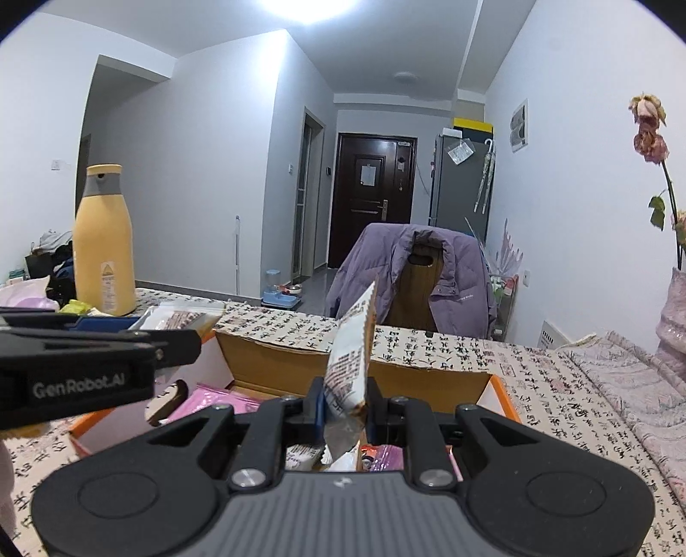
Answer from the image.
Of pixel (424, 348) and pixel (462, 431), the more distant from the viewpoint is pixel (424, 348).
Relative to the camera, pixel (77, 286) sits at a depth of 481 mm.
The distance from the camera to pixel (163, 341) comes out to 128 mm.
Between pixel (269, 52) and pixel (346, 202), the more distant from the lens is pixel (346, 202).
Relative to the camera, pixel (579, 205) sits at a depth of 1026 mm.
Measured in 3D, the distance from pixel (77, 286) to pixel (462, 431) is 708 mm.
